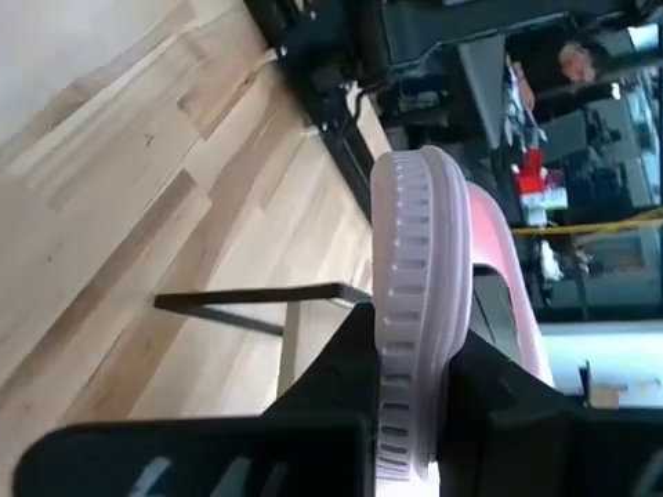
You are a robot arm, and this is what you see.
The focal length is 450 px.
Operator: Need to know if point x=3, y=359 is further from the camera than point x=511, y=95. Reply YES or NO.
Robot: NO.
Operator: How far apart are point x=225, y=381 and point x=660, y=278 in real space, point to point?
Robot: About 501.9 cm, straight-line.
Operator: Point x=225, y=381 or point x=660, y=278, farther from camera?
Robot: Point x=660, y=278 is farther.
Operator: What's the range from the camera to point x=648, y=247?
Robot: Point x=648, y=247 sits about 405.9 cm away.
